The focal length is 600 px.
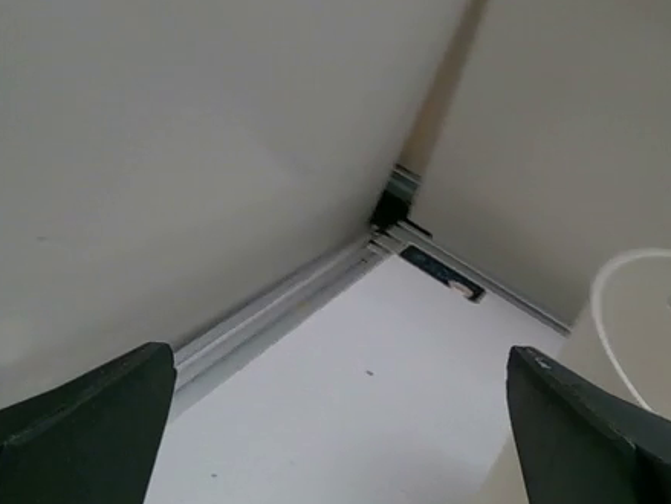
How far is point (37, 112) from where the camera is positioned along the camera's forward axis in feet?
1.038

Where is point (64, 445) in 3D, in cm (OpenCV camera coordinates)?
(-4.4, 3.2, 9.7)

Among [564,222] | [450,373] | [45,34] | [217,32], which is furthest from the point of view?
[564,222]

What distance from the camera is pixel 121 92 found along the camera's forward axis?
1.159ft

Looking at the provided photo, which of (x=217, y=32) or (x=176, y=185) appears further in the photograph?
(x=176, y=185)

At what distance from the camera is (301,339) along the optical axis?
22.48 inches

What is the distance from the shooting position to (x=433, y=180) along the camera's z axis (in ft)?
2.471

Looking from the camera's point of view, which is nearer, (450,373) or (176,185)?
(176,185)

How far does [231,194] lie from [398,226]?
337 millimetres

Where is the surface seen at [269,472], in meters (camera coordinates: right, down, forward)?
(-0.050, 0.170, 0.452)

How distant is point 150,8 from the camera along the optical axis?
335mm

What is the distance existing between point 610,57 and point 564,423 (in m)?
0.564

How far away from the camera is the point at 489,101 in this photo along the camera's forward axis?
2.190ft

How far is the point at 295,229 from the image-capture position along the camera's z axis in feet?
2.098

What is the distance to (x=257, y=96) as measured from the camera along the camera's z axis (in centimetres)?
45.6

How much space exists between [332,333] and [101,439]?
479mm

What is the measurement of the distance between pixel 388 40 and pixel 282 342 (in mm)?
296

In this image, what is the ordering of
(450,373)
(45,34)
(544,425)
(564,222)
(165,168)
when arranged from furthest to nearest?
1. (564,222)
2. (450,373)
3. (165,168)
4. (45,34)
5. (544,425)

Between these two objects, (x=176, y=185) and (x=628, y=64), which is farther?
(x=628, y=64)

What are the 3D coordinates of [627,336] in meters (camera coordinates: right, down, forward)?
(0.193, 0.056, 0.385)

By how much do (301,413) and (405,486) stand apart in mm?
105

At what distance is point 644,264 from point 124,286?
36.4 centimetres

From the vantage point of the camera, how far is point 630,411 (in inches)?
3.78
